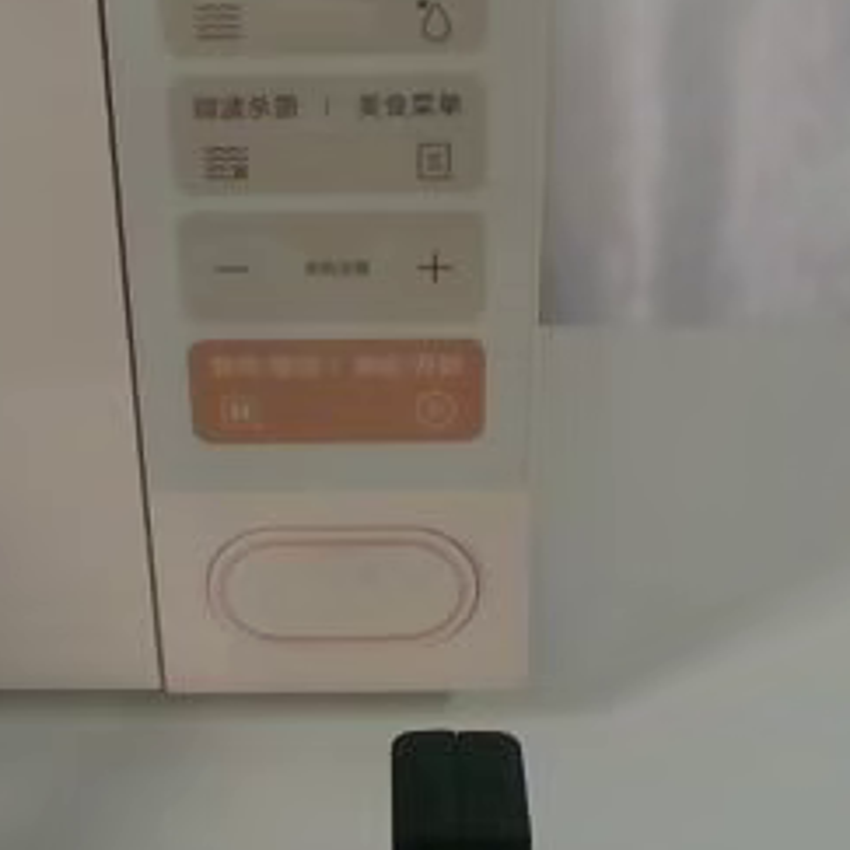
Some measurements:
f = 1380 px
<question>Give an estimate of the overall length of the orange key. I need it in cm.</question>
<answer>5.8</answer>
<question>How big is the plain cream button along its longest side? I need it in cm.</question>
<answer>5.7</answer>
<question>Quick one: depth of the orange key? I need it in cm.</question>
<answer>27.2</answer>
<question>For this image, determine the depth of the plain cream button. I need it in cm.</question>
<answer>29.0</answer>
